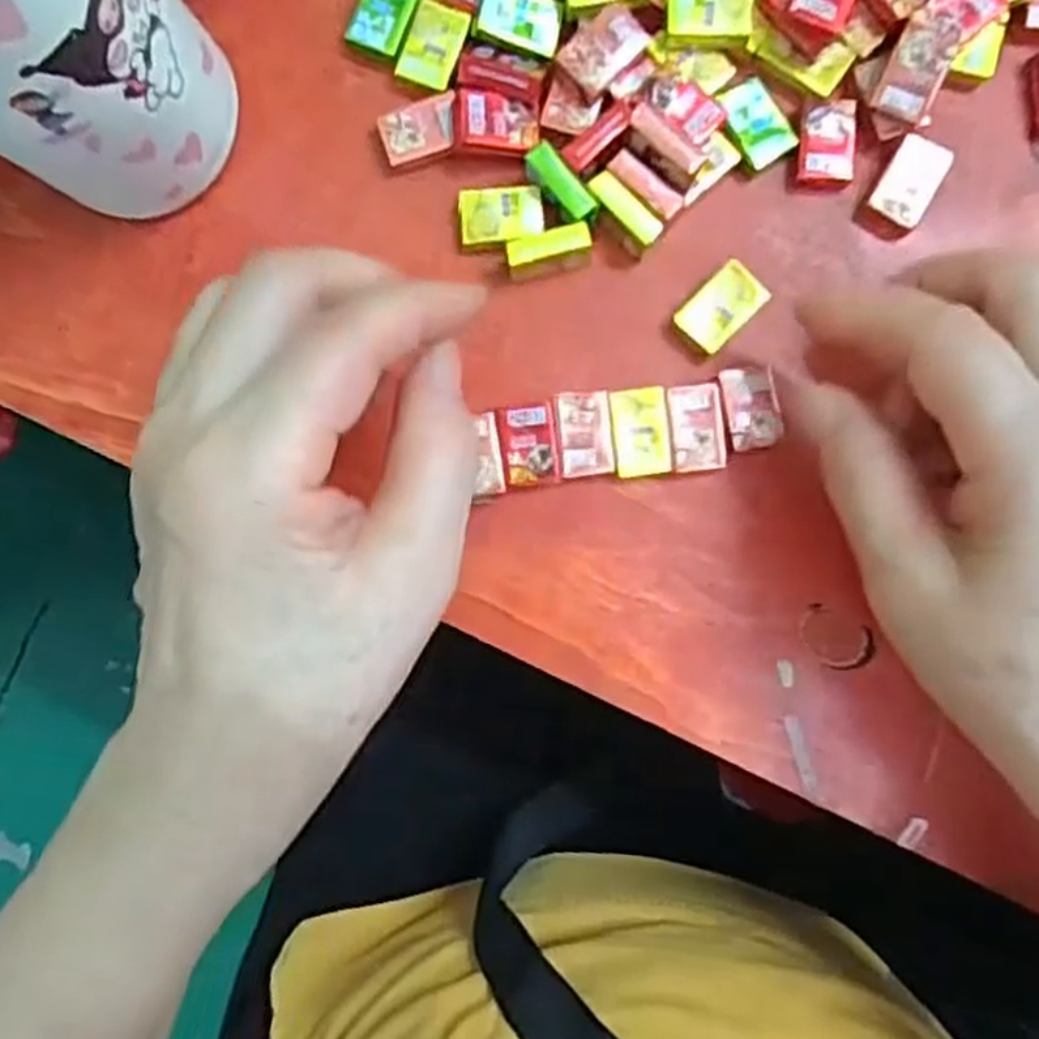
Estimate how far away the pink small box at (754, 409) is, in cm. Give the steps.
Opposite edges: (745, 367), (760, 449)
Real span: about 2.5 cm
Apparent span = sqrt((760 - 745)^2 + (449 - 367)^2) = 83 px
Focal length: about 940 px
Depth = focal length * real span / apparent span = 940 * 2.5 / 83 = 28.3 cm
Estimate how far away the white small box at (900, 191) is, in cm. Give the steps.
Opposite edges: (934, 141), (878, 234)
Real span: about 3.3 cm
Apparent span = sqrt((934 - 878)^2 + (234 - 141)^2) = 109 px
Depth = focal length * real span / apparent span = 940 * 3.3 / 109 = 28.5 cm
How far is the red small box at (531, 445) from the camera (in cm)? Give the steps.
Opposite edges: (523, 405), (535, 486)
Real span: about 2.5 cm
Apparent span = sqrt((535 - 523)^2 + (486 - 405)^2) = 82 px
Depth = focal length * real span / apparent span = 940 * 2.5 / 82 = 28.7 cm
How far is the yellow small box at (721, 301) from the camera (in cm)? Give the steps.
Opposite edges: (687, 339), (753, 275)
Real span: about 2.8 cm
Apparent span = sqrt((753 - 687)^2 + (339 - 275)^2) = 92 px
Depth = focal length * real span / apparent span = 940 * 2.8 / 92 = 28.6 cm
